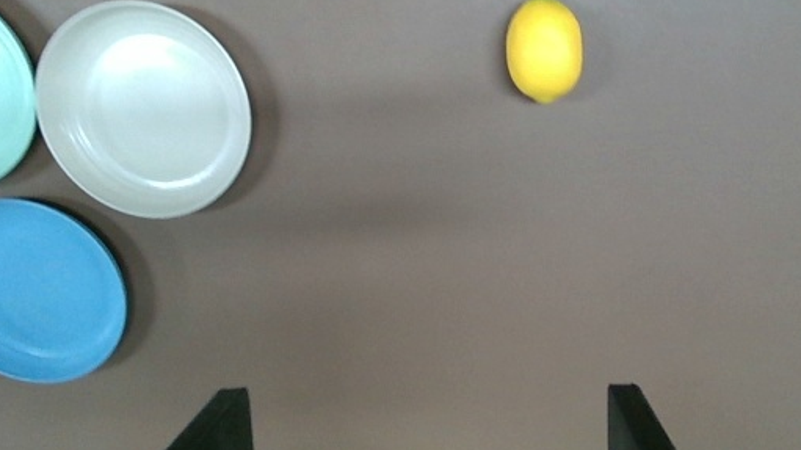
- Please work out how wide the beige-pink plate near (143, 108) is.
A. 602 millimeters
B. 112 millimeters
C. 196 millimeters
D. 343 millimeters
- C
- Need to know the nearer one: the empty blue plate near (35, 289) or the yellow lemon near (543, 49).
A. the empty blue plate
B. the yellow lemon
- B
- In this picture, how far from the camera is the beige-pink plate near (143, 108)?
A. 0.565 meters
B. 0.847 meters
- A
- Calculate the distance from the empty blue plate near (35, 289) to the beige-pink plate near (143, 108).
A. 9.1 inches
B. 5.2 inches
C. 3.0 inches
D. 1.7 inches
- A
